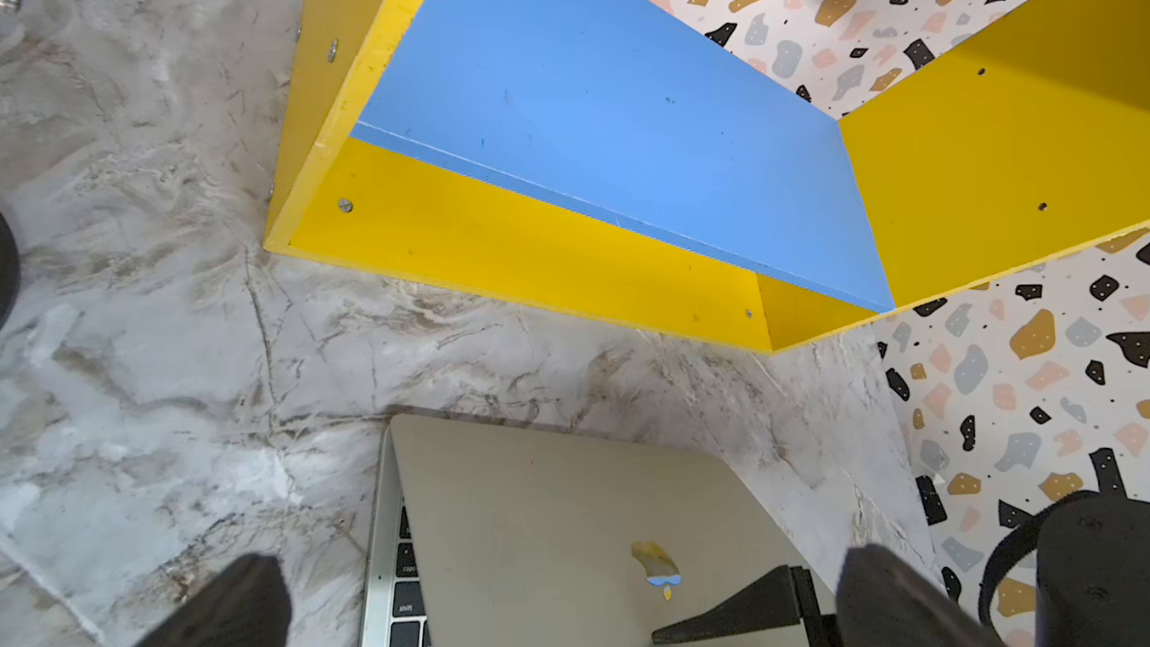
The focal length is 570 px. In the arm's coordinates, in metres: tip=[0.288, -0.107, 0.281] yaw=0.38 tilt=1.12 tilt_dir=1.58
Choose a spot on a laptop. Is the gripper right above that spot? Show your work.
Laptop: at (516, 607)
Going straight down, the gripper lands at: (243, 601)
Offset right in the image ≈ 0.105 m
Offset up in the image ≈ -0.003 m
Image right, in the arm's axes = (cos(yaw), sin(yaw)) = (cos(0.38), sin(0.38)) = (0.929, 0.371)
Image up, in the arm's axes = (-sin(yaw), cos(yaw)) = (-0.371, 0.929)
Move = offset right × image right + offset up × image up = 0.105 × (0.929, 0.371) + (-0.003) × (-0.371, 0.929) = (0.099, 0.036) m
Goal = tip + move = (0.288, -0.107) + (0.099, 0.036) = (0.387, -0.071) m
Length of the move = √(0.099² + 0.036²) = 0.105 m
Lined up (within 0.02 m)? 0.105 ≥ 0.02, so no
